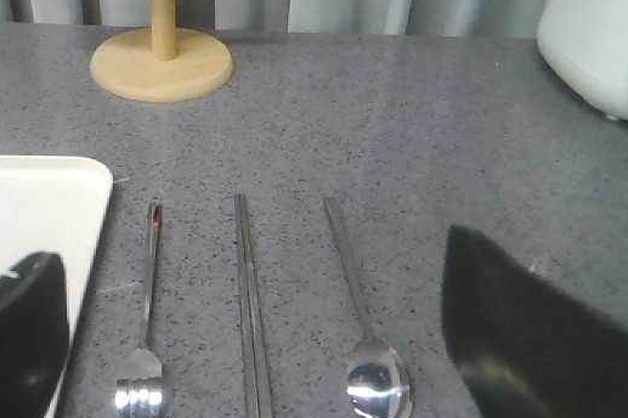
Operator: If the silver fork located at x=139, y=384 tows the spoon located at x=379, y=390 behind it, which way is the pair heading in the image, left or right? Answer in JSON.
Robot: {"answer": "left"}
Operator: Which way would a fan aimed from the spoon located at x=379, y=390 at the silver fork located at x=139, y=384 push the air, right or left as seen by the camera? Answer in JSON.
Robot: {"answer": "left"}
